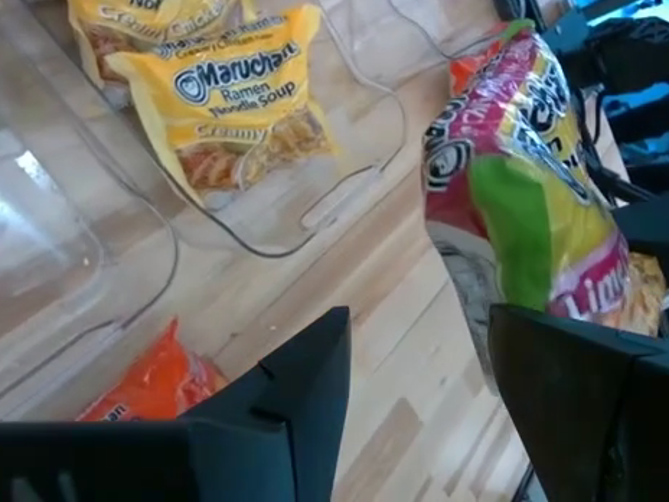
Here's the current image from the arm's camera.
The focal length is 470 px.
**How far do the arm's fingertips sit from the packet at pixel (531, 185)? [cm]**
4.3 cm

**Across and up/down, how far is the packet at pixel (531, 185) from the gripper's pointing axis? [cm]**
right by 2.7 cm and up by 3.1 cm

